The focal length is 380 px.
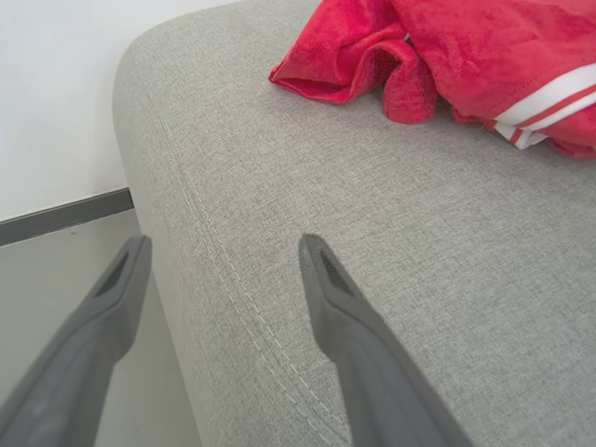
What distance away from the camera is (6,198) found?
1.746ft

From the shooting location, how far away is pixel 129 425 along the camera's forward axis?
0.415 meters

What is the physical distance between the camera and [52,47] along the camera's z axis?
435 mm

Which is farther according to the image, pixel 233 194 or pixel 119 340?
pixel 233 194

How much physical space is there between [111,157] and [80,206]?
116mm

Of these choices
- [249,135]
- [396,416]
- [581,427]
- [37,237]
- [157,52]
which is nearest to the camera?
[396,416]

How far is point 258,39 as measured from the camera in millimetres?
323

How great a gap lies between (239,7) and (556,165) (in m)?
0.342

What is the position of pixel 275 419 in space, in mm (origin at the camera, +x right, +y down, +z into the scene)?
(-9, 82, 152)

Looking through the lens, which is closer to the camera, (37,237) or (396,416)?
(396,416)

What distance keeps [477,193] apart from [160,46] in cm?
31.2

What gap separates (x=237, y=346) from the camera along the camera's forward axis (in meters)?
0.171

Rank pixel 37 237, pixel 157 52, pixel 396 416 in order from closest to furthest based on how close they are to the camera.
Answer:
pixel 396 416
pixel 157 52
pixel 37 237

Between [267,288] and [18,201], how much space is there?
0.585m

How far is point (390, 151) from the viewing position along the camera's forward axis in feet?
0.710

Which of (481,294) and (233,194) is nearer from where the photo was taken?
(481,294)

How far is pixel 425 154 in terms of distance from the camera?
0.216 metres

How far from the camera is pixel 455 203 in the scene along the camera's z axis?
193 millimetres

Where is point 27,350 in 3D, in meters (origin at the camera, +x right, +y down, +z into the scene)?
(-0.380, 0.180, 0.462)

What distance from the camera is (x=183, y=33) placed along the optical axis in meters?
0.357

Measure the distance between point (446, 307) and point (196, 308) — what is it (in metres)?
0.121

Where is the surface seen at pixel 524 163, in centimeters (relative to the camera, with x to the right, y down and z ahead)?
(11.7, -3.1, 21.2)

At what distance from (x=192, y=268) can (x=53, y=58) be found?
42.9 cm
